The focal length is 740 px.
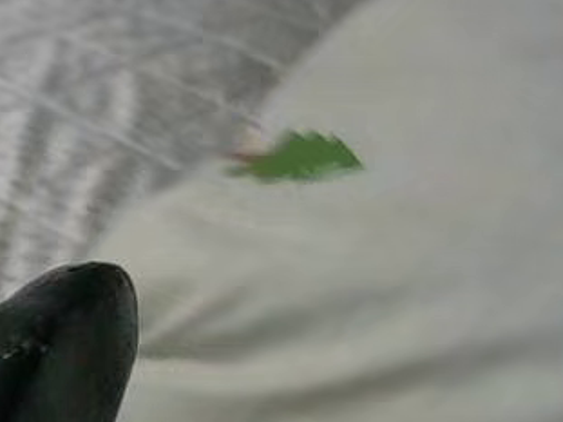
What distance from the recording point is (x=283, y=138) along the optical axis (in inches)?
11.50

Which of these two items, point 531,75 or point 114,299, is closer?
point 114,299

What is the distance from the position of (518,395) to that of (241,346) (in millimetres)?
83

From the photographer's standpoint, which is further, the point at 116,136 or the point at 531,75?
the point at 116,136

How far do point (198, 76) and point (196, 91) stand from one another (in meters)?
0.026

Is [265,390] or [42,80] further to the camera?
[42,80]

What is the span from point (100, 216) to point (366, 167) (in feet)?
0.783

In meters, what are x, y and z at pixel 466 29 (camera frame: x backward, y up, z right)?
(-0.327, 0.079, 0.081)

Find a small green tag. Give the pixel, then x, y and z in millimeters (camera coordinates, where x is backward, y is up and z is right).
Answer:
(303, 156), at (-276, 20, 8)

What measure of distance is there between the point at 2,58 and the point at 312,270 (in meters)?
0.470

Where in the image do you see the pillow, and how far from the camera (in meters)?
(500,368), 0.203 meters

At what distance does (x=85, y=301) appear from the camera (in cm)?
8.6

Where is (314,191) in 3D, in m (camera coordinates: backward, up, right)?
(-0.257, 0.007, 0.012)

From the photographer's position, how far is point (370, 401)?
0.211 metres

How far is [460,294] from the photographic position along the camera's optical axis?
216mm

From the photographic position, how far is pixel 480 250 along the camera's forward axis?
0.734ft

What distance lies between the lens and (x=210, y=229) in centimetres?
25.1

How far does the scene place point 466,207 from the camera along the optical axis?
237mm

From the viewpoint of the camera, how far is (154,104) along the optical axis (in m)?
0.575
